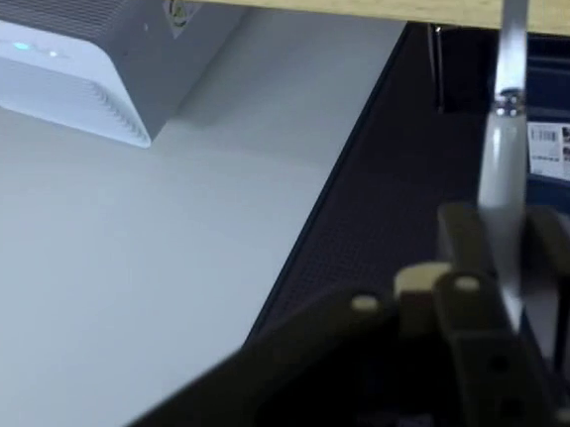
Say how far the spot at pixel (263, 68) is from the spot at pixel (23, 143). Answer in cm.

47.3

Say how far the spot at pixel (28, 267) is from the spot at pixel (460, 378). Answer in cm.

125.5

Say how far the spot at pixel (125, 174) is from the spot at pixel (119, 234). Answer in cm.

11.9

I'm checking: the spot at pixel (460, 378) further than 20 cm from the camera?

no

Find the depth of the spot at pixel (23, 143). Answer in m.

1.426

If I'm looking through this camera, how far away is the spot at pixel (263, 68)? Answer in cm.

134.0

